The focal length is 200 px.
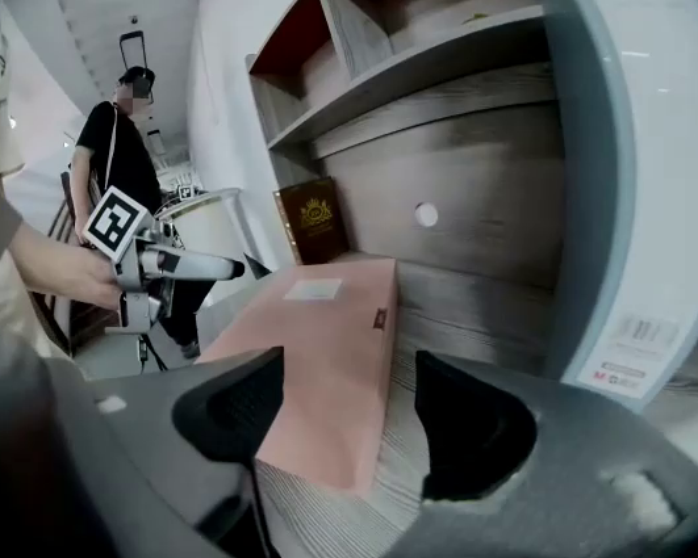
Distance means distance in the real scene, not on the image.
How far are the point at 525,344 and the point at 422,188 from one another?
0.301m

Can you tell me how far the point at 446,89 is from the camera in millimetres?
194

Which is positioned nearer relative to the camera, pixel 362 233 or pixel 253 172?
pixel 362 233

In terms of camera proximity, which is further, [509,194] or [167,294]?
[509,194]

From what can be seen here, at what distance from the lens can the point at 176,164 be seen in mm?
3102

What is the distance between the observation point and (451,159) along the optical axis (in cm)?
26.8

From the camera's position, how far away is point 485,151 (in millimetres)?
224

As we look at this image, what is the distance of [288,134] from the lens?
0.330 metres

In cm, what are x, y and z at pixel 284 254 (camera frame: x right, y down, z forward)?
(-37.1, -14.0, 110.1)

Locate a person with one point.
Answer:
[125,150]

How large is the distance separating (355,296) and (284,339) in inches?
4.35

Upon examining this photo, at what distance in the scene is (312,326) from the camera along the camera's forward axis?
0.802 ft

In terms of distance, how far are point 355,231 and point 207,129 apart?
74.96 inches

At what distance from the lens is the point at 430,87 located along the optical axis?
204 millimetres

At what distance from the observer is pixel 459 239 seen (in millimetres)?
335

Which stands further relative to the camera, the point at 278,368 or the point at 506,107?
the point at 506,107

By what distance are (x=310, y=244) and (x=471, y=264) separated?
37.3 centimetres

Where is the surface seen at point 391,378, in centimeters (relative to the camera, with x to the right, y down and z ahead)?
(5.0, 12.0, 22.5)
